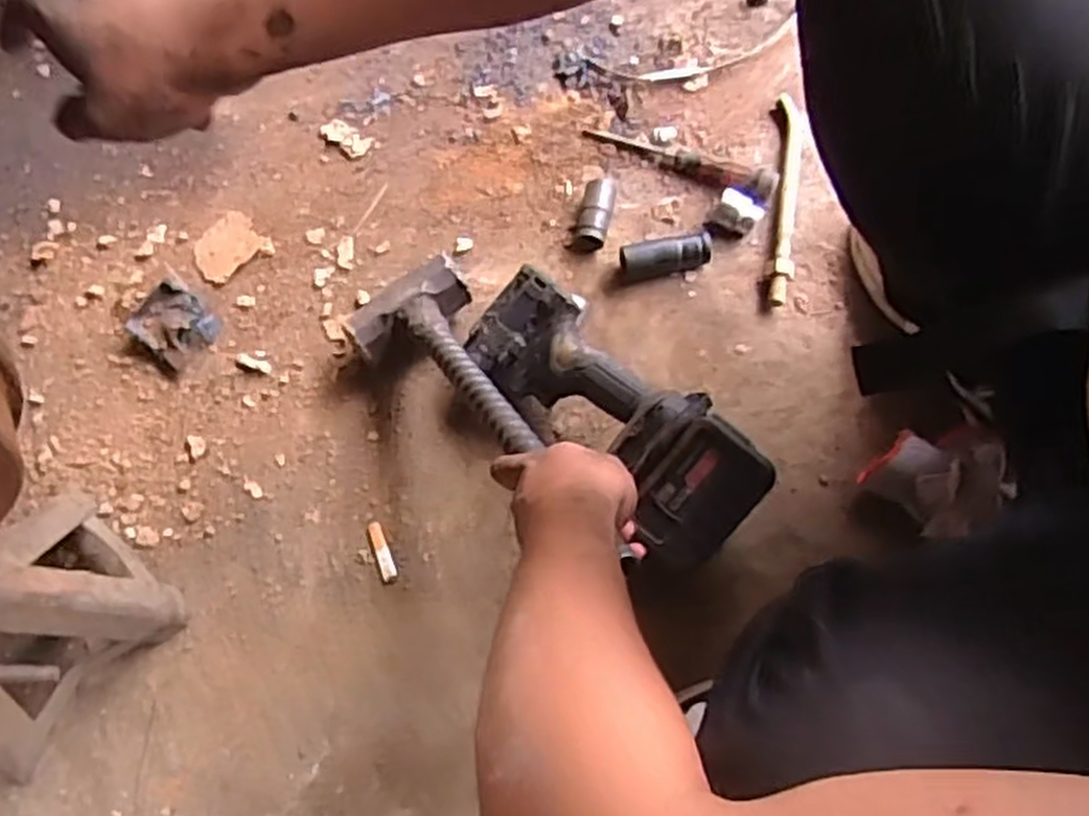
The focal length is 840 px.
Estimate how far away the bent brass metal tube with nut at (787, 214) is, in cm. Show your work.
Opposite edges: (790, 95), (780, 309)
Real size ≈ 20.1 cm
Apparent size = √((790 - 780)² + (309 - 95)²) = 214 px
Distance = focal length × real size / apparent size = 840 × 20.1 / 214 = 78.9 cm
